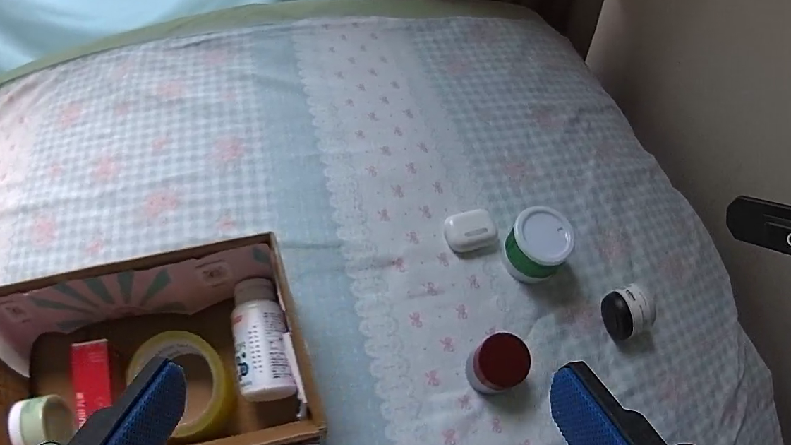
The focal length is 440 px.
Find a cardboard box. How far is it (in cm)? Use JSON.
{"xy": [314, 424], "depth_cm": 29.0}
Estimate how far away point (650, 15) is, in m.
0.648
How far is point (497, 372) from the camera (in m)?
0.366
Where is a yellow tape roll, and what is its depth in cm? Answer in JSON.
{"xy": [201, 372], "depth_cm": 37.7}
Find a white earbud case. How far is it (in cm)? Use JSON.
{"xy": [468, 229], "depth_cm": 46.4}
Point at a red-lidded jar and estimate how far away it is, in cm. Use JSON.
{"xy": [501, 362], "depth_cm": 37.1}
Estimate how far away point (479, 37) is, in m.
0.663
